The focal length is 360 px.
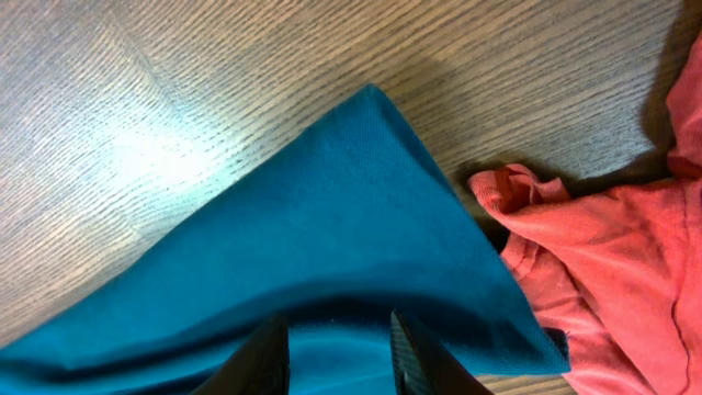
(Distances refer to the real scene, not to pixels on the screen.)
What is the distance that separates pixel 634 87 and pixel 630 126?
0.01 metres

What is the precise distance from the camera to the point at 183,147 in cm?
18.5

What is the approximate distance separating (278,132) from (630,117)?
0.15 meters

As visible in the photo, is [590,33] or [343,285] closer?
[590,33]

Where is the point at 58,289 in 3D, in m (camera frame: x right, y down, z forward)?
(-0.206, 0.066, 0.251)

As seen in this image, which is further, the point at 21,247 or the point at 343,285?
the point at 21,247

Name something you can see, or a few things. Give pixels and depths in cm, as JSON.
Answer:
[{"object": "red T-shirt", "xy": [614, 274], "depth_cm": 14.0}, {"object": "blue shirt", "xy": [329, 241], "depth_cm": 16.3}]

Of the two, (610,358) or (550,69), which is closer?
(550,69)

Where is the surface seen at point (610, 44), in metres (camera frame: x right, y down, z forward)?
(0.098, -0.057, 0.131)

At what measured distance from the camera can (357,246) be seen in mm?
161

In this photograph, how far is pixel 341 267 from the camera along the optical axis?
168 millimetres

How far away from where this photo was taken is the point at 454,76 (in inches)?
5.75

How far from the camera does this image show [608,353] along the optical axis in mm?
170

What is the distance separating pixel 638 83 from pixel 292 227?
0.15 m

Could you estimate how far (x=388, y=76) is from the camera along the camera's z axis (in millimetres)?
151

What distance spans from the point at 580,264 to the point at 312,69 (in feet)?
0.45

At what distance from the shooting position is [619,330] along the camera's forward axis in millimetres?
152

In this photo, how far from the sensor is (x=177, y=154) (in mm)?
187
